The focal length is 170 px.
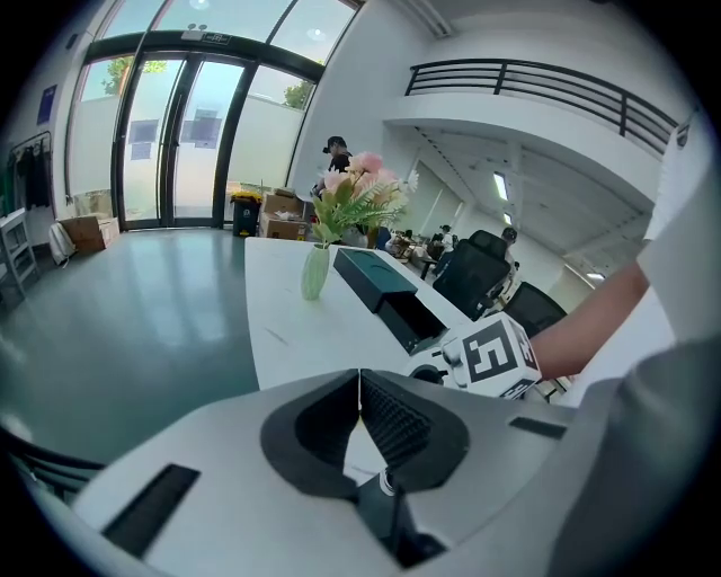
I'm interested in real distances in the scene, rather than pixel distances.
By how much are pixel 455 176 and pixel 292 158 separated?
4.076 m

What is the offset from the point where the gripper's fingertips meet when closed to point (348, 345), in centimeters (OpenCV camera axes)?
(-2.9, 6.1, 20.7)

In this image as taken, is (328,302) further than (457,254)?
No

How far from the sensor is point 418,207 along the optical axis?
12.953ft

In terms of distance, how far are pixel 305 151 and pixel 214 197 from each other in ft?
4.929

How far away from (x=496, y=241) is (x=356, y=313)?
148.4 centimetres

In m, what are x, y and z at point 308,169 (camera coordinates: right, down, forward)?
(-0.780, -1.775, 2.244)

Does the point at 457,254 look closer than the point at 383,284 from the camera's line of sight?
No

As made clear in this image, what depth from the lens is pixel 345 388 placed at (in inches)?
3.38

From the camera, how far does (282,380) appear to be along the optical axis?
0.704ft

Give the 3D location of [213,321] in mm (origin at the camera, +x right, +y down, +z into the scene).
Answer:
(-1086, 268, 1027)

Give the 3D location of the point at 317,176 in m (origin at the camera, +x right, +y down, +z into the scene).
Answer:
(-0.666, -1.731, 2.378)

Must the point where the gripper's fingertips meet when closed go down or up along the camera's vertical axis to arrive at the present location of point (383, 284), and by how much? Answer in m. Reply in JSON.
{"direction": "up", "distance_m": 0.057}

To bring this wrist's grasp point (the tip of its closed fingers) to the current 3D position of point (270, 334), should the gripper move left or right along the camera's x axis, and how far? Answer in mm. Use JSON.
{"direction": "left", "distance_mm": 163}

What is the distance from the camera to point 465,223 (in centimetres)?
445.5

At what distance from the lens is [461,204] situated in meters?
4.372

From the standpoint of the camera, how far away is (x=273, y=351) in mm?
249

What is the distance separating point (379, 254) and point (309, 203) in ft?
5.864

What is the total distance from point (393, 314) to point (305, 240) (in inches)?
78.31

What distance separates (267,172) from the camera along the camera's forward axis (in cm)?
214.1

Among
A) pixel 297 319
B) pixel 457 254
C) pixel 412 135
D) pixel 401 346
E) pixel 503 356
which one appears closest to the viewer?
pixel 503 356

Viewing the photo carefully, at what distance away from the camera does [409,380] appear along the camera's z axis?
0.277ft

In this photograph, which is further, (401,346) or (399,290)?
(399,290)

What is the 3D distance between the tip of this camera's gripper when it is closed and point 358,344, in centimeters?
22.7

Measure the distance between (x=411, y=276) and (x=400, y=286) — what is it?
342mm

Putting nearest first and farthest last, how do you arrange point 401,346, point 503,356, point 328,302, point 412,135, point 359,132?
point 503,356, point 401,346, point 328,302, point 359,132, point 412,135

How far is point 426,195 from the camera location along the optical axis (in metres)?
3.824
